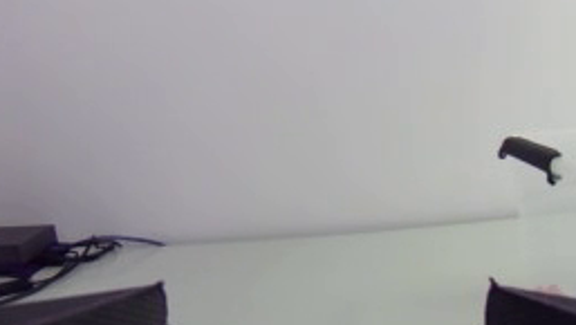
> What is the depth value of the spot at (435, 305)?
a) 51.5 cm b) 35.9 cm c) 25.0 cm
a)
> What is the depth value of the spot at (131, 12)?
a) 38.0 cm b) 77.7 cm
b)
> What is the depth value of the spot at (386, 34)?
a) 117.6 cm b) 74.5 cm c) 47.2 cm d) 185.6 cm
b)
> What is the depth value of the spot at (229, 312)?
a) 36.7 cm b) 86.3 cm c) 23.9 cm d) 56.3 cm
d)
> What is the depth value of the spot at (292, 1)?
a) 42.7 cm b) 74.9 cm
b)
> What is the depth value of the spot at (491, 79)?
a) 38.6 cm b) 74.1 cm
b)
